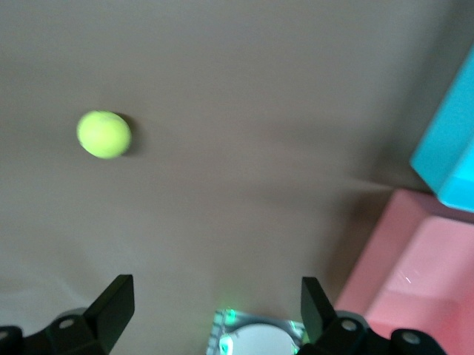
Vertical gripper aim correction toward the blue bin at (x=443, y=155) (wrist cam): up
distance, fingertips to the tennis ball (millimetres): 297
lateral correction for the blue bin (millimetres): right 270
